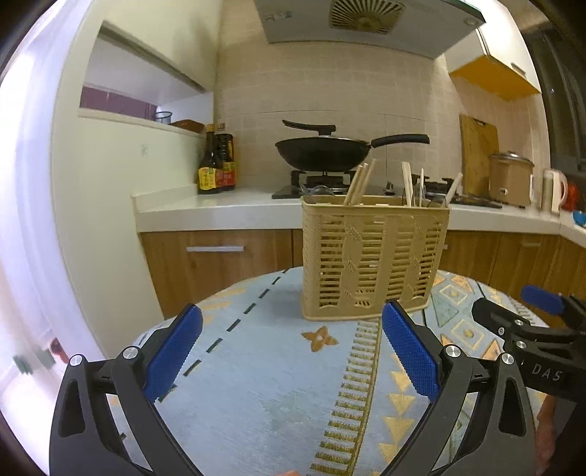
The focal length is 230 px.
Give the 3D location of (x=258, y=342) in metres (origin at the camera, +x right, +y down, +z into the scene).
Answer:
(-0.039, 0.113, 0.236)

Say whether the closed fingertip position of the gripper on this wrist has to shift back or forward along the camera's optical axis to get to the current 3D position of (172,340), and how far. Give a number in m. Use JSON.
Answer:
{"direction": "back", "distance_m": 0.054}

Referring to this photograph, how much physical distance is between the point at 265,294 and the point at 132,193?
1.441 ft

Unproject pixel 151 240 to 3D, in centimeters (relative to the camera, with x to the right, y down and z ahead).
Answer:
(-36.4, -0.5, 49.7)

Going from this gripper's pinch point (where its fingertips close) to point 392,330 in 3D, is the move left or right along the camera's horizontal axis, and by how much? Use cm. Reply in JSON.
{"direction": "right", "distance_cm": 5.0}

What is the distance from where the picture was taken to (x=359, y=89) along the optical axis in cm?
85.0

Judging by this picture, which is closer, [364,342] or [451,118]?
[364,342]

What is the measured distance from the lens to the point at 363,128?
2.994ft

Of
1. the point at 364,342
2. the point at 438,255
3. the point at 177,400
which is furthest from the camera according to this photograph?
the point at 438,255

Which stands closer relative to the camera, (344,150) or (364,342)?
(364,342)

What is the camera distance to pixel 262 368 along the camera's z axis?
19.9cm

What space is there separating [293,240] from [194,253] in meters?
0.24

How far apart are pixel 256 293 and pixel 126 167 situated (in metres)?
0.45

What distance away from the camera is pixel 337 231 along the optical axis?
0.762 ft

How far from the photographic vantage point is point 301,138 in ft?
1.90

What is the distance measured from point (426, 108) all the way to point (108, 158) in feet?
4.23

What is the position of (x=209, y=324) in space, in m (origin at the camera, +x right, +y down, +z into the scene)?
(-0.107, 0.105, 0.262)

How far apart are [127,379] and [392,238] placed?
0.25 m

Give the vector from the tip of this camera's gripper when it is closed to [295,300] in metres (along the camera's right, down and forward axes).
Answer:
(0.004, 0.048, 0.187)

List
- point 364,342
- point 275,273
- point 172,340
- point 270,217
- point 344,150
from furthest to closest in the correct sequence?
point 344,150 > point 270,217 > point 275,273 > point 364,342 > point 172,340

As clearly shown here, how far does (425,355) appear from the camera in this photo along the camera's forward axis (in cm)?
6.6

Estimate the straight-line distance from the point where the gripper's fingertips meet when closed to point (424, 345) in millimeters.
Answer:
80

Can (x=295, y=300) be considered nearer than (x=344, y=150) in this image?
Yes

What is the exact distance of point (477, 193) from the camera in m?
0.89

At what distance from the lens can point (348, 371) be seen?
192mm

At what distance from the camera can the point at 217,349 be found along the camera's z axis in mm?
221

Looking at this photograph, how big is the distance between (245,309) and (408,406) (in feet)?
0.77
